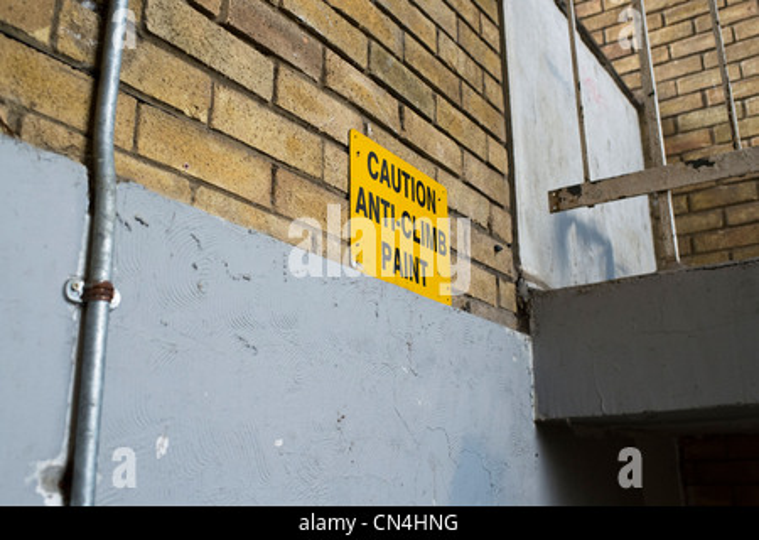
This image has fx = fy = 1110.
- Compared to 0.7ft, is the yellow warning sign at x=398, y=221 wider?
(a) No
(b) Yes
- a
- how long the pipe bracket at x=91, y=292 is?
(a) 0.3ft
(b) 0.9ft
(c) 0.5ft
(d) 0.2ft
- d
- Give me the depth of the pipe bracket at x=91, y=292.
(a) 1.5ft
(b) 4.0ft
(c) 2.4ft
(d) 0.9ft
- b
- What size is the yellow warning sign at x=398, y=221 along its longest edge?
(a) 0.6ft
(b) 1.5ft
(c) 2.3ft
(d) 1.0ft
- d
